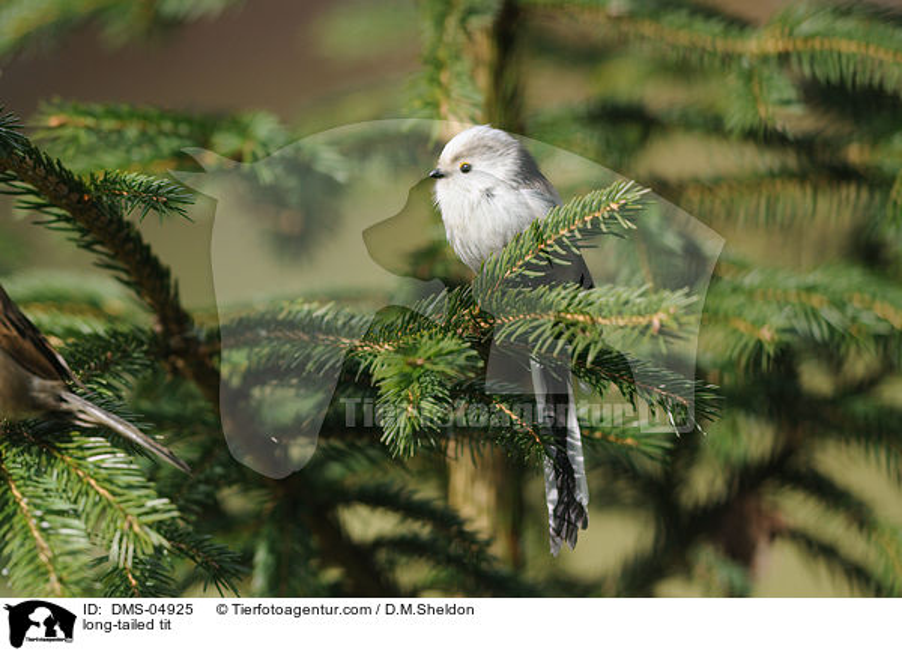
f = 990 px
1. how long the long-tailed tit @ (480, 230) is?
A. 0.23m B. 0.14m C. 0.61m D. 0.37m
B. 0.14m
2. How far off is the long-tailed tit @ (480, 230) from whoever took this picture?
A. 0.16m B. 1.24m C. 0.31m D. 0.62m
C. 0.31m
